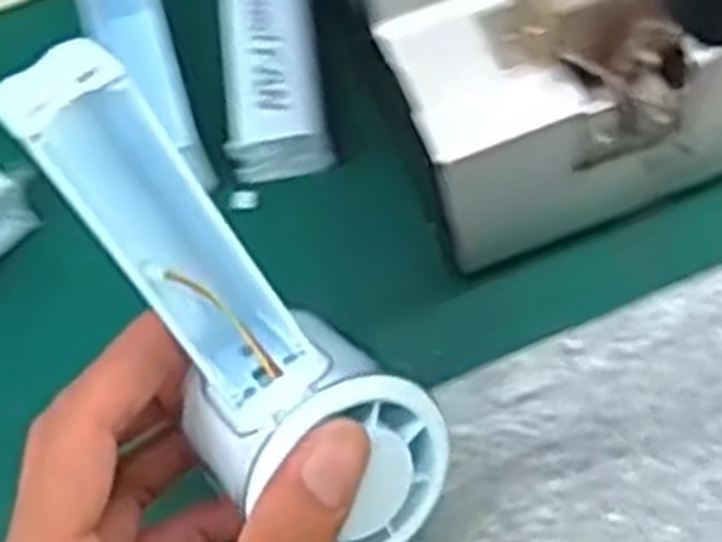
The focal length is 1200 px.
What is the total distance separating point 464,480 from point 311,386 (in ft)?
0.312

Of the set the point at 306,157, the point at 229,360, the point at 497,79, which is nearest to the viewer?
the point at 229,360

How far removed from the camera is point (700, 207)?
432 millimetres

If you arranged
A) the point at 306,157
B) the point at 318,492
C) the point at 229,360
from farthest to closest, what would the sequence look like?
the point at 306,157, the point at 229,360, the point at 318,492

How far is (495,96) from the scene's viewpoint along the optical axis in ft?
1.168

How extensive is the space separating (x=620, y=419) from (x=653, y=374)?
0.019 m

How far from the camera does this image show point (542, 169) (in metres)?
0.373

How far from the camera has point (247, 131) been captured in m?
0.432

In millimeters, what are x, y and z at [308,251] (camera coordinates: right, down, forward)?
(-19, -8, 456)

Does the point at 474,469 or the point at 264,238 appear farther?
the point at 264,238

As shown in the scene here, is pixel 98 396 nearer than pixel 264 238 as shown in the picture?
Yes

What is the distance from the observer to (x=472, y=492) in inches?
14.92

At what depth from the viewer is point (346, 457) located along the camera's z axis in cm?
29.4

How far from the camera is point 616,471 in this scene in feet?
1.223

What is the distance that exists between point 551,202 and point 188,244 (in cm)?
12.8

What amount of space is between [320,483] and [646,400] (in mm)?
136

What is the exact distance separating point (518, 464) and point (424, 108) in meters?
0.117

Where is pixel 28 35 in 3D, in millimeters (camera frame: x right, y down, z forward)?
(-154, -110, 576)

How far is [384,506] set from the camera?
12.64 inches

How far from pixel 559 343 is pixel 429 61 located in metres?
0.103

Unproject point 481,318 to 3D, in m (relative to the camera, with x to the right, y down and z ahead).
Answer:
(0.047, 0.018, 0.461)

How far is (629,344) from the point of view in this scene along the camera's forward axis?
39.2cm

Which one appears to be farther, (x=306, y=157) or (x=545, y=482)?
(x=306, y=157)
